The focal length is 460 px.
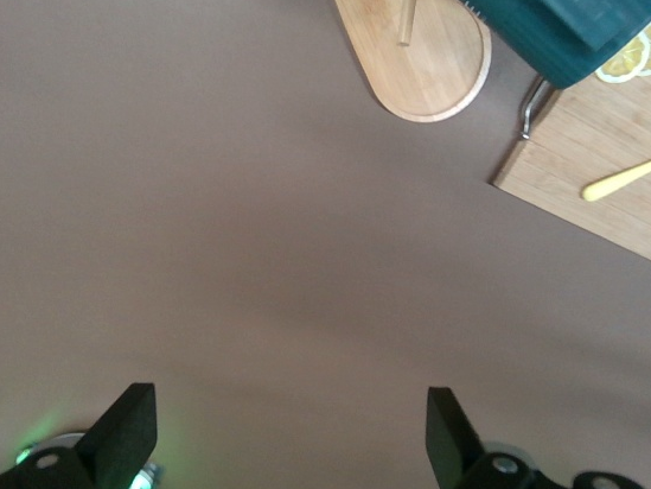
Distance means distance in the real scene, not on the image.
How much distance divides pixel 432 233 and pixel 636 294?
341mm

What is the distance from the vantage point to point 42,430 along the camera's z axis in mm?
660

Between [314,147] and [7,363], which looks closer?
[314,147]

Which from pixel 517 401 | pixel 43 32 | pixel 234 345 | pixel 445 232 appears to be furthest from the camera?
pixel 517 401

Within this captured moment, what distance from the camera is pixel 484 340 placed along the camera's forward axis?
67.7cm

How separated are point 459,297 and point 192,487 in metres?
0.523

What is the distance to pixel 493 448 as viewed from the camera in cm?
78.0

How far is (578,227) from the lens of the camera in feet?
2.007

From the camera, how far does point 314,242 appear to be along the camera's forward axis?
579mm

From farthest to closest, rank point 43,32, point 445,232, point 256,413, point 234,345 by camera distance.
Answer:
1. point 256,413
2. point 234,345
3. point 445,232
4. point 43,32

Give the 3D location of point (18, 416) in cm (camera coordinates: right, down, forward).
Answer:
(-43.4, 24.3, 64.4)

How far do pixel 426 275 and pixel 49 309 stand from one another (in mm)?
489

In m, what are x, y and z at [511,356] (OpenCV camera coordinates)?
(0.281, 0.169, 0.696)

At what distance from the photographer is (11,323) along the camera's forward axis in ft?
1.901

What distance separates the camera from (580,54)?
0.241 m

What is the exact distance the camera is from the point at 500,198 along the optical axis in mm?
581

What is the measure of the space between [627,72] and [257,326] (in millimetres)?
537

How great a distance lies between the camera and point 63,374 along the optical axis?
0.622 metres

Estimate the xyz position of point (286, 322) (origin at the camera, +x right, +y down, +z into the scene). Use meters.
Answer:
(-0.053, 0.105, 0.625)

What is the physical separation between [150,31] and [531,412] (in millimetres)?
770

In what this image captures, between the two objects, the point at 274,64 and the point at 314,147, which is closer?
the point at 274,64

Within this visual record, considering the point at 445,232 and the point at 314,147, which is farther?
the point at 445,232

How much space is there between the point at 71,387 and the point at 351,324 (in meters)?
0.398
